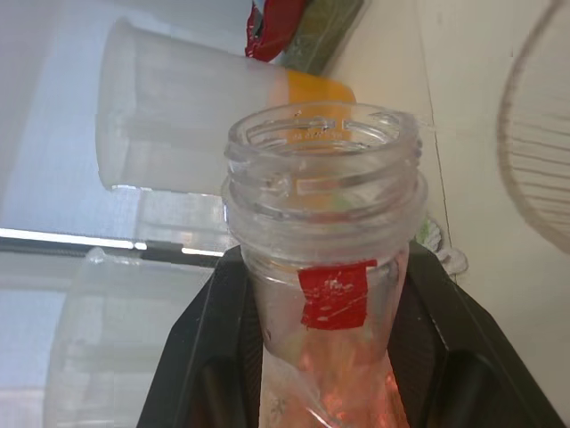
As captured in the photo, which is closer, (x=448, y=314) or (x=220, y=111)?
(x=448, y=314)

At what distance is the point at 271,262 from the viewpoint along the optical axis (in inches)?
2.52

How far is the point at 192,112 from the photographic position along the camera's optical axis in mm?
329

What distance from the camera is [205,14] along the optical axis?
825 mm

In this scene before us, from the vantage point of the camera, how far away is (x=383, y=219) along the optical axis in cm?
6.1

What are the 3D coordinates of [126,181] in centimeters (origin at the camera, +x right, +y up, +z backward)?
(-15.7, 3.2, -34.7)

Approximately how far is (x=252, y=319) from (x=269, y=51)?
17.02 inches

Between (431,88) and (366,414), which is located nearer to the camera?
(366,414)

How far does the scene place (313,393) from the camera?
2.99 inches

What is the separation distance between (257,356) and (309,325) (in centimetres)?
1.2

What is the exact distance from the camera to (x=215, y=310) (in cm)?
6.2

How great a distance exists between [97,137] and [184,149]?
0.246 feet

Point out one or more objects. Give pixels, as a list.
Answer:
- juice bottle (324, 205)

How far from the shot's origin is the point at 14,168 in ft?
2.28

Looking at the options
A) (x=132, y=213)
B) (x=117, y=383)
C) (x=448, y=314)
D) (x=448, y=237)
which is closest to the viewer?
(x=448, y=314)

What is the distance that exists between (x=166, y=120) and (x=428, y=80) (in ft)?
0.74

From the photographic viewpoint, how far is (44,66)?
2.363ft

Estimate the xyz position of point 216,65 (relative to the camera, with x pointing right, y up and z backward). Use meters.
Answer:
(-0.069, 0.149, -0.352)
